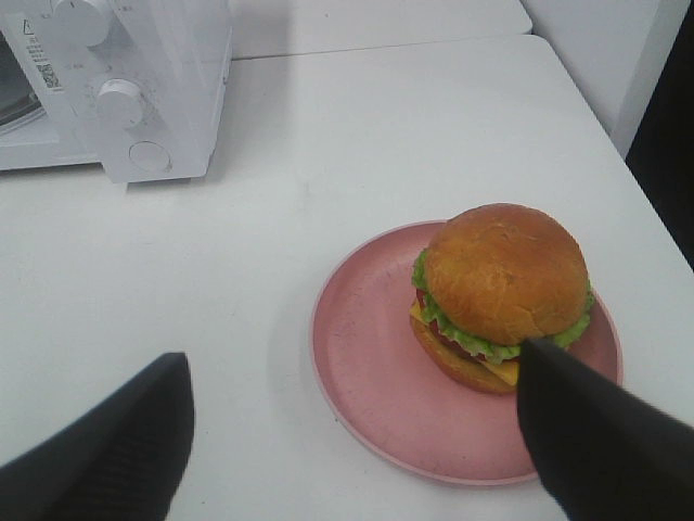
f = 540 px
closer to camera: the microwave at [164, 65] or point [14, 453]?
Point [14, 453], by the look of it.

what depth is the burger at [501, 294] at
Roughly 12.6 inches.

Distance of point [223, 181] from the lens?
21.5 inches, roughly.

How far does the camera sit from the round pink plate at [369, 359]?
15.4 inches from the camera.

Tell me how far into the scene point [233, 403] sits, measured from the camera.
Approximately 15.1 inches.

